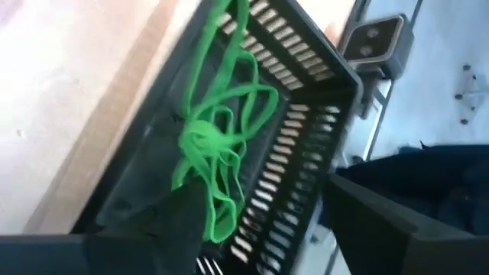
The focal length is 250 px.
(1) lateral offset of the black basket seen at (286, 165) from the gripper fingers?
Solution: 0.017 m to the right.
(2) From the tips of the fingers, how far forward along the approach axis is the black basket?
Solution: About 0.058 m.
